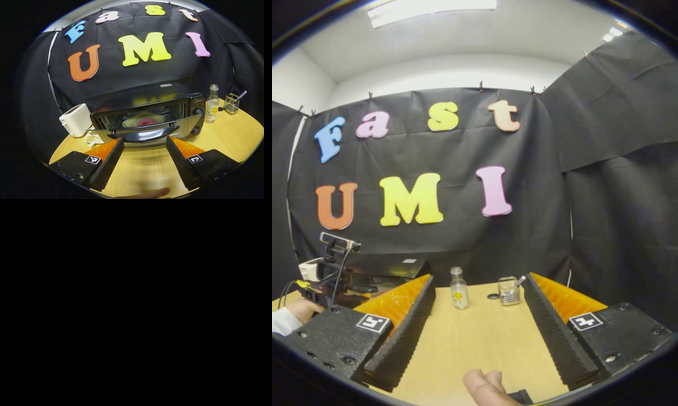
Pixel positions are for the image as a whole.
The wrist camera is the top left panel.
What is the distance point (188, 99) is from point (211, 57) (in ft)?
2.119

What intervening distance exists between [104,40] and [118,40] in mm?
113

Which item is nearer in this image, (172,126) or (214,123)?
(172,126)

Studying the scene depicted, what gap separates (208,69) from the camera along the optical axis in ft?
1.441

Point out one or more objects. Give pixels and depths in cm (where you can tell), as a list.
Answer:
- white toaster (76,120): 39.8 cm
- black electric oven (197,110): 18.0 cm
- pale plate (136,121)
- wire utensil holder (231,103)
- round wooden table (234,138)
- dark handle (144,135): 14.1 cm

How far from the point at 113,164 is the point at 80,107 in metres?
0.479

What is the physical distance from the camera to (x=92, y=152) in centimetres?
8.7

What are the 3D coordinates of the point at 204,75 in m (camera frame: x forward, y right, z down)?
(0.460, 0.525, -0.209)

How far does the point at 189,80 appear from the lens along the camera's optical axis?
49.0 centimetres

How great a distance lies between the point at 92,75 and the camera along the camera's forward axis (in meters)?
0.549

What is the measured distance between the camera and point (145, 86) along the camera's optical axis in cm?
53.4

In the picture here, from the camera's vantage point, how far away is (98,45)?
0.496 meters

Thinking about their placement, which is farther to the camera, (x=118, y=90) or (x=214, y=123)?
(x=118, y=90)

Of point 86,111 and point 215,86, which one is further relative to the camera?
point 86,111

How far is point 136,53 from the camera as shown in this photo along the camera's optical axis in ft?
1.619

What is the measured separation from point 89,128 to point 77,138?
116mm

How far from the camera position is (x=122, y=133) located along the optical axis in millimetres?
154

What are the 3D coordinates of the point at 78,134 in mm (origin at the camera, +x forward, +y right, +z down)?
(387, -306, 213)
